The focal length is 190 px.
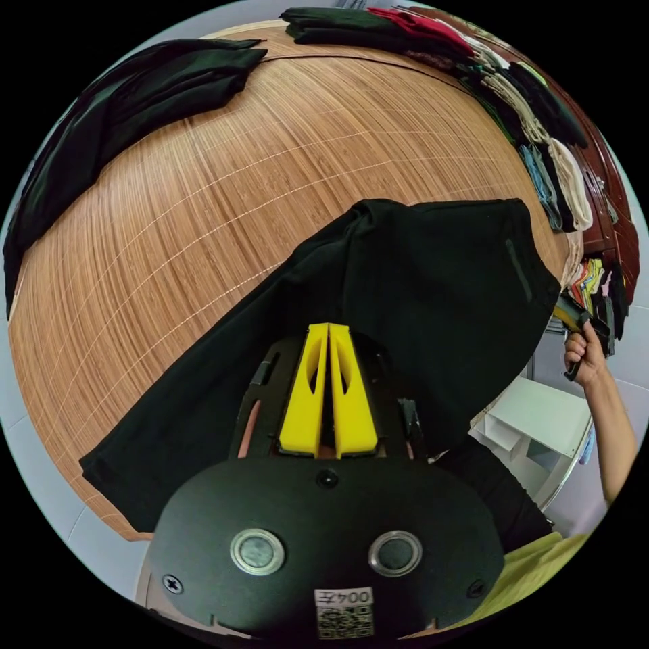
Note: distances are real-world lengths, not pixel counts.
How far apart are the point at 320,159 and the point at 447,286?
20.0 cm

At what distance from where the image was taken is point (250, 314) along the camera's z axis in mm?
159

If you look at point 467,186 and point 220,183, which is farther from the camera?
point 467,186

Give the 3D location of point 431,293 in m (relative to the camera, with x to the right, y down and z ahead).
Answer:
(0.114, -0.040, 0.185)

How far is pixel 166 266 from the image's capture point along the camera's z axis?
0.141 meters

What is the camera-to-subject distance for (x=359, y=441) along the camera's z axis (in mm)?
62

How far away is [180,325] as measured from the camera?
0.493 feet

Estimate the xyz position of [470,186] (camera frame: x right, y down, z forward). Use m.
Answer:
(0.235, -0.232, 0.201)

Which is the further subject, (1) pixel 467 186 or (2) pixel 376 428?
(1) pixel 467 186

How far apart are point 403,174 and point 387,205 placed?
2.83 inches

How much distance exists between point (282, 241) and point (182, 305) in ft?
0.370

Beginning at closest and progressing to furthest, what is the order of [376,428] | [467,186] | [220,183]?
[376,428], [220,183], [467,186]

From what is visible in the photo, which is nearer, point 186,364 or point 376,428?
point 376,428

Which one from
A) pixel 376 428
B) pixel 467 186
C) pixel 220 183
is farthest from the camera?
pixel 467 186

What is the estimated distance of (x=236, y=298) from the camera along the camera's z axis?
160mm

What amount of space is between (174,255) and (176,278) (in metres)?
0.023

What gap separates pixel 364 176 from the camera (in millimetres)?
172

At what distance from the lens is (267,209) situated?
15.8 cm

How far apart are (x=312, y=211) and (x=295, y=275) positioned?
2.77 inches

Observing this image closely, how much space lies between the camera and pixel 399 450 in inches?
2.26

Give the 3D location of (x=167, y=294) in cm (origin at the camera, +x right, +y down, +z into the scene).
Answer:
(-15.4, -3.4, 14.4)

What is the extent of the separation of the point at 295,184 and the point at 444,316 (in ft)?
0.699

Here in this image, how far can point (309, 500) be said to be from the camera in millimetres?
40
